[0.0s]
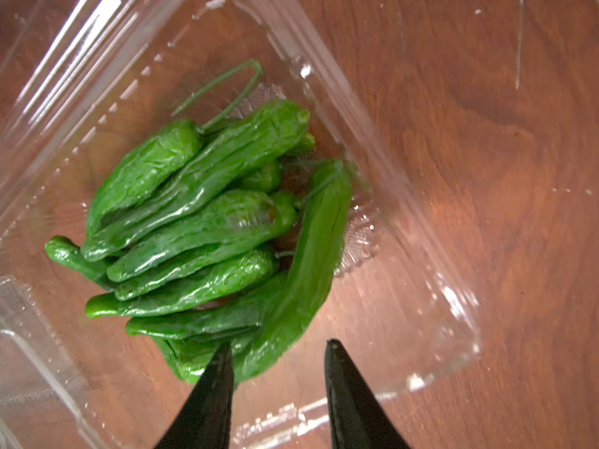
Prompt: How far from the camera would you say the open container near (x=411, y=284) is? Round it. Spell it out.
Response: Five inches

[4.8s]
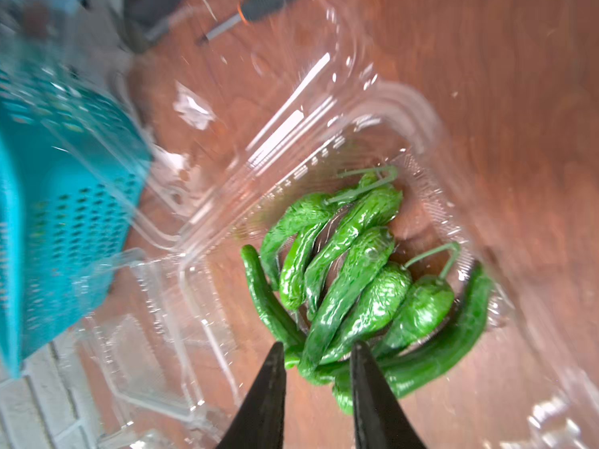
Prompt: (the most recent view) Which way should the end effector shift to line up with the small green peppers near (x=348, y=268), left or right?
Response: Right

